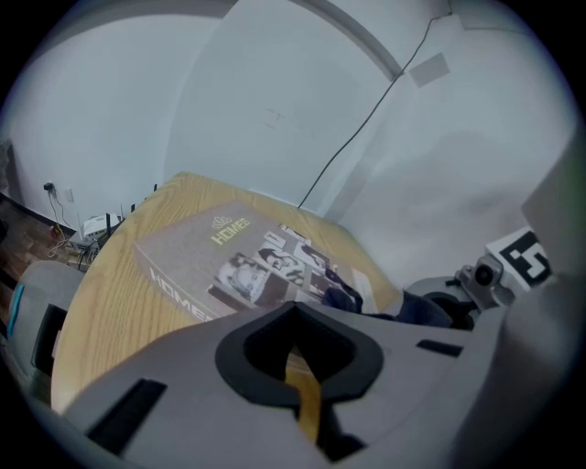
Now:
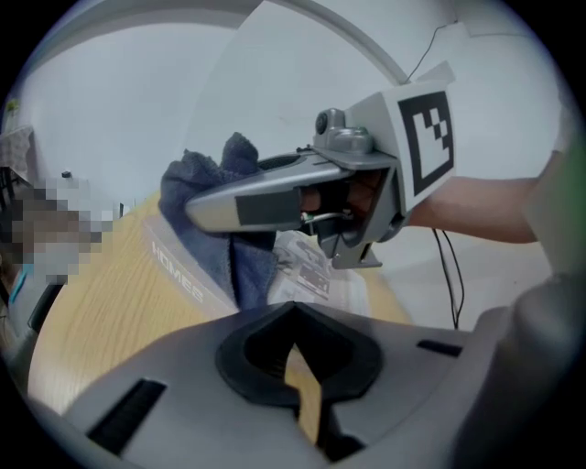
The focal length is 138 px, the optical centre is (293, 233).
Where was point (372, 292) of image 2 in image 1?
[373, 287]
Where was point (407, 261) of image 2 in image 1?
[404, 253]
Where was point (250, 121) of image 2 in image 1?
[239, 115]
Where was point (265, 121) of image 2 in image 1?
[256, 114]
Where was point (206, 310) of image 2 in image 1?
hidden
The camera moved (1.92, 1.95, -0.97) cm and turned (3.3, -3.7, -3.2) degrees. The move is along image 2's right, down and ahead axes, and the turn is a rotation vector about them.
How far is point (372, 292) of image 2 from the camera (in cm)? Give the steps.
Same point in image 1: (373, 287)
Lens distortion: too large to triangulate
Estimated depth ≈ 28.5 cm
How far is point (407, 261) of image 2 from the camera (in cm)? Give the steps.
Same point in image 1: (404, 253)
Lens distortion: too large to triangulate
Estimated depth ≈ 35.7 cm
